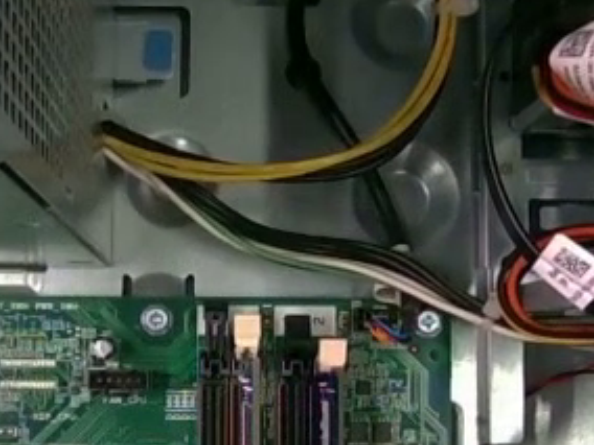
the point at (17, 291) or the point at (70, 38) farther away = point at (17, 291)
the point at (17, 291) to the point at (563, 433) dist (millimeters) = 158
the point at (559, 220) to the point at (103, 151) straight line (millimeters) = 125
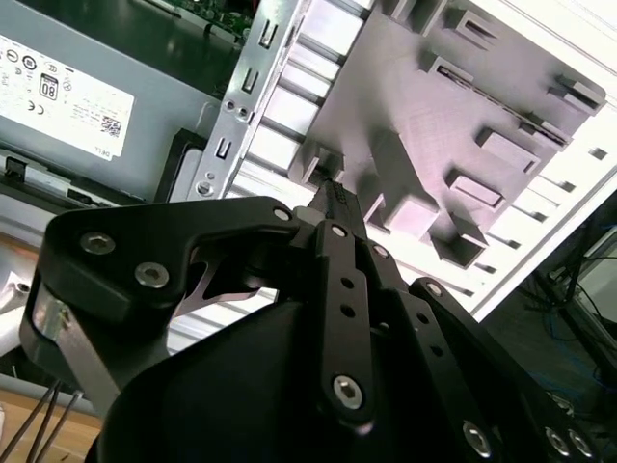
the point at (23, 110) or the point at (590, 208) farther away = point at (590, 208)
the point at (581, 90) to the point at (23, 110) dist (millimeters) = 394
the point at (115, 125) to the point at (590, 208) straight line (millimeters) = 445
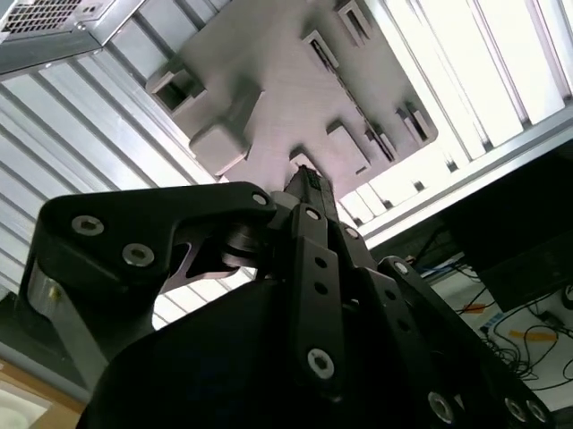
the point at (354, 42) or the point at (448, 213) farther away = point at (448, 213)
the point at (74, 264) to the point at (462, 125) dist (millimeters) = 374
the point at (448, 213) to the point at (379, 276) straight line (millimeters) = 1359
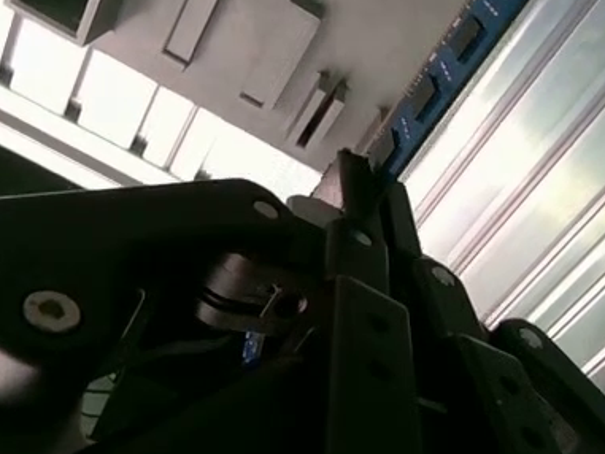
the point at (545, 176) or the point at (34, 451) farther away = point at (545, 176)
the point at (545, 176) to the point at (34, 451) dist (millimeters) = 324
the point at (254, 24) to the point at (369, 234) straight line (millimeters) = 215
